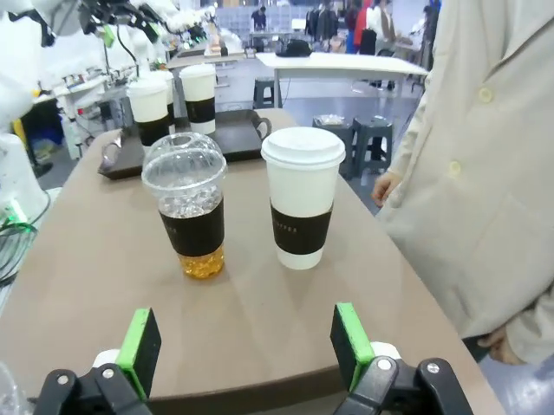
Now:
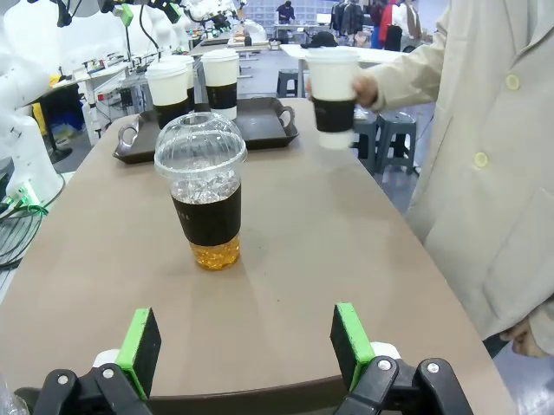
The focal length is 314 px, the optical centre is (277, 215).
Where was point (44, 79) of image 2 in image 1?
[27, 97]
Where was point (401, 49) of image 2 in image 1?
[376, 53]
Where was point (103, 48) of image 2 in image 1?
[82, 63]
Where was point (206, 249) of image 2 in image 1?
[193, 259]
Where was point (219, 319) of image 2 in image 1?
[209, 323]
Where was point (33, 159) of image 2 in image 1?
[19, 177]
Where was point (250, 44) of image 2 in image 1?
[226, 54]
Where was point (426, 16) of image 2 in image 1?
[400, 18]
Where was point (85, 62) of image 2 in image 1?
[64, 77]
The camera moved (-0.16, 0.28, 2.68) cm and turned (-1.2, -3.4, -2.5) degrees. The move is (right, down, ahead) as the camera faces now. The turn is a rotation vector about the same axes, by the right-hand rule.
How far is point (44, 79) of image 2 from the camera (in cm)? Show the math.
In image 1: (27, 97)
Lens distortion: too large to triangulate
Depth by eye ≈ 62.9 cm
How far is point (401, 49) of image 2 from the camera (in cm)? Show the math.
In image 1: (376, 53)
Lens distortion: too large to triangulate
Depth by eye ≈ 455.9 cm
